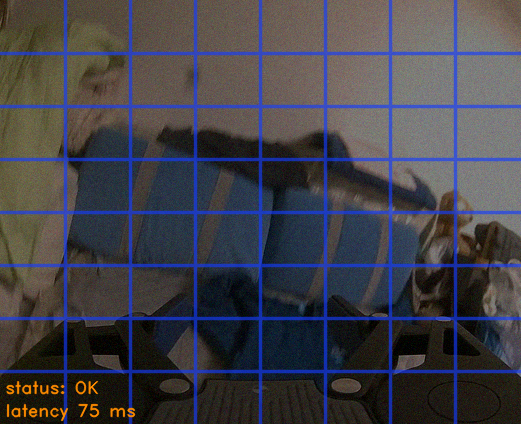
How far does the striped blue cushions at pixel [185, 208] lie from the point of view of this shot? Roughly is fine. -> 71 cm.
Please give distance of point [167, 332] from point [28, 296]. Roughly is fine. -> 56 cm.
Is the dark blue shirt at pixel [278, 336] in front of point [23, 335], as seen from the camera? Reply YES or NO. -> NO.
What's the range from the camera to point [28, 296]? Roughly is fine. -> 43 cm.
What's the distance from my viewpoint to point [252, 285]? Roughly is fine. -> 72 cm.
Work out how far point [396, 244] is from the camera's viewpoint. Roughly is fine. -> 92 cm.
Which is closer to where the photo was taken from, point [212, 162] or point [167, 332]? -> Point [167, 332].
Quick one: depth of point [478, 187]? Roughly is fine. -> 129 cm.
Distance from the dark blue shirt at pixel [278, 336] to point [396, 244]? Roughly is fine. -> 55 cm.
